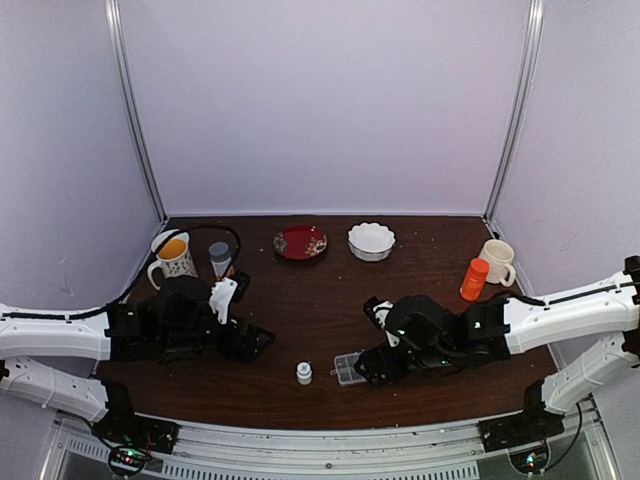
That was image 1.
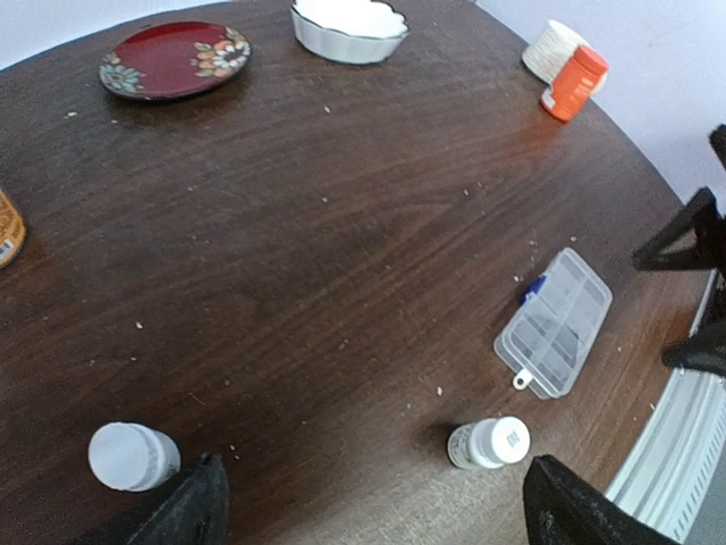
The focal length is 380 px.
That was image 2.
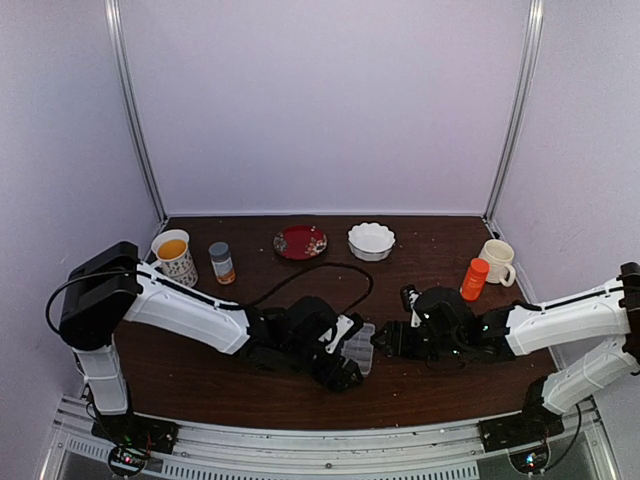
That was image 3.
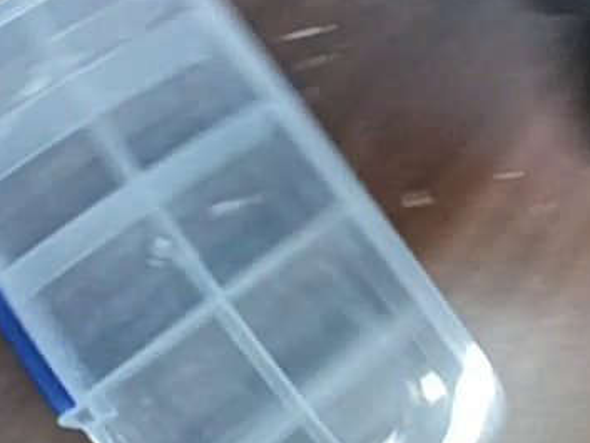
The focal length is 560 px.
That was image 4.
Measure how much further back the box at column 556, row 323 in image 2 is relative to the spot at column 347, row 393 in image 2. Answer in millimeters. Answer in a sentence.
Relative to the camera, the box at column 556, row 323 in image 2 is deeper than the spot at column 347, row 393 in image 2 by 43 millimeters.
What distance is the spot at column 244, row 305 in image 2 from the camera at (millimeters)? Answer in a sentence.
Looking through the camera, the spot at column 244, row 305 in image 2 is about 230 millimeters away.
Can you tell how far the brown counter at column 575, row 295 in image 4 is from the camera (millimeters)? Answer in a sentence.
The range from the camera to the brown counter at column 575, row 295 in image 4 is 132 millimeters.
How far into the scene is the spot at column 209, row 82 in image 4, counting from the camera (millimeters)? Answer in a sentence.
The camera sees the spot at column 209, row 82 in image 4 at a depth of 127 millimeters.
